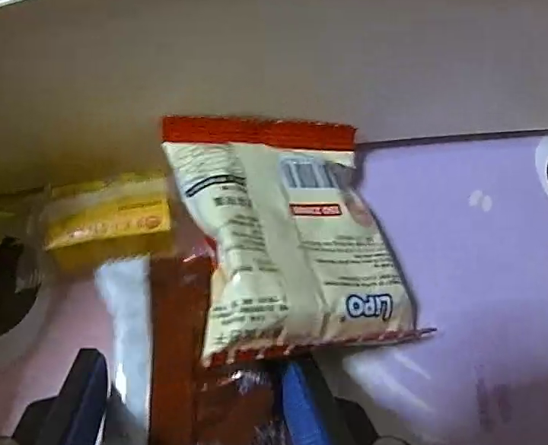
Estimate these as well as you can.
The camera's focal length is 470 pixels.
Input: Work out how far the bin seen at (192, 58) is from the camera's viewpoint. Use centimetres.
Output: It's roughly 12.6 centimetres from the lens.
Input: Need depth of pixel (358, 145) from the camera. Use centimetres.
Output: That's 18.2 centimetres.
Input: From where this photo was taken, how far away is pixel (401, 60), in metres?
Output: Depth: 0.142 metres.
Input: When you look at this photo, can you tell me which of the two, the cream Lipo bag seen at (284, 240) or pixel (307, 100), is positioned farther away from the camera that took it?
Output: Pixel (307, 100) sits farther back.
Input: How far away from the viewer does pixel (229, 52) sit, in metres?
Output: Its depth is about 0.127 metres.
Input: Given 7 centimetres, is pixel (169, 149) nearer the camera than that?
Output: No
